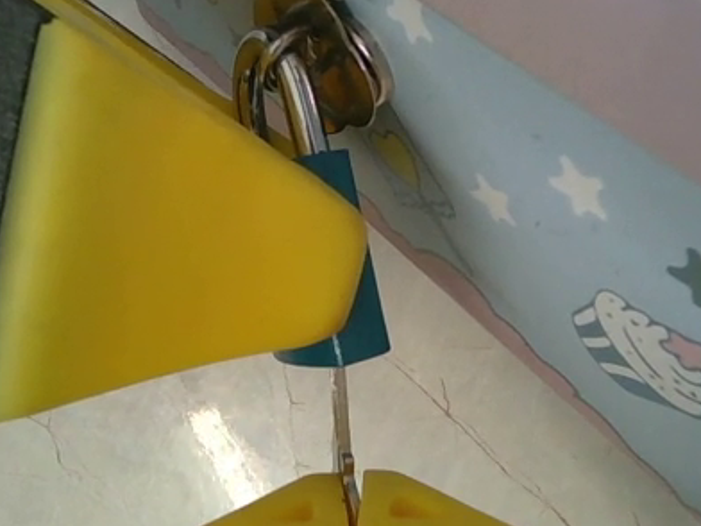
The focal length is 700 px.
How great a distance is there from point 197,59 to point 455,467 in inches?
5.14

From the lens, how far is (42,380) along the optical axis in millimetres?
60

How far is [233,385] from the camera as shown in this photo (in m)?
0.18

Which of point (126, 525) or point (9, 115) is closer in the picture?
point (9, 115)

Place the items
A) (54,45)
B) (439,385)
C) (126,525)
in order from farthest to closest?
(126,525), (439,385), (54,45)

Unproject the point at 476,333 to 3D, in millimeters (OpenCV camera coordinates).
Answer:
(29, 16, 161)

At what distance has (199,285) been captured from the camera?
0.07 metres

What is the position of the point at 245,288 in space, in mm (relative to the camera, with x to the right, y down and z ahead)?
(-11, 3, 74)

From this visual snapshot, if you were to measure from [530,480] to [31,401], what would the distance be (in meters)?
0.12

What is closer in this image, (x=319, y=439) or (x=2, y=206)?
(x=2, y=206)

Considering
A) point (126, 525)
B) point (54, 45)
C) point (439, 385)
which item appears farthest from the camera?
point (126, 525)

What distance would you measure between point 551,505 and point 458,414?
2.7cm

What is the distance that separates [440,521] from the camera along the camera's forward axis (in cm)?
7.8

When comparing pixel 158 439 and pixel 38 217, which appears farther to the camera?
pixel 158 439

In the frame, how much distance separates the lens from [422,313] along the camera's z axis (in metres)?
0.17

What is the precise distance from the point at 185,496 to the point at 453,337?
0.08 m

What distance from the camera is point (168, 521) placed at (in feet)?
0.59

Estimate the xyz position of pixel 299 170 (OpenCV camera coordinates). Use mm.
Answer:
(-6, -10, 76)

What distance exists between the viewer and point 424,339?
0.17 m

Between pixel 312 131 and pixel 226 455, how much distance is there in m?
0.11

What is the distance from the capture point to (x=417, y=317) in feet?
0.55

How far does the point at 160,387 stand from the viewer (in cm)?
19.1
